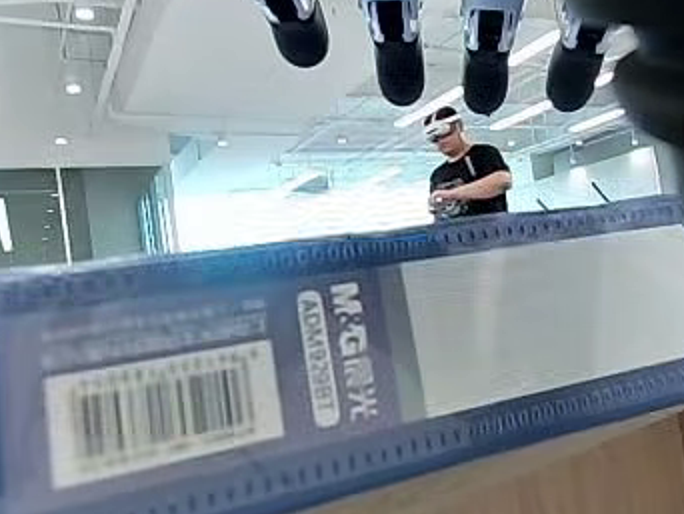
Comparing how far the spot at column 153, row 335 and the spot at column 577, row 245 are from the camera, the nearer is the spot at column 153, row 335.
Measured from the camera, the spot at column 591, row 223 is 0.125 meters away.
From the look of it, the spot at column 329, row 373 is 0.105 meters from the camera.
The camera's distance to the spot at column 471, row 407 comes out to 0.107 meters.
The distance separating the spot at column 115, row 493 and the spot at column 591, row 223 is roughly 0.097 meters.
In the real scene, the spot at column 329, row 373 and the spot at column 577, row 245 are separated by 0.057 meters, point to point.
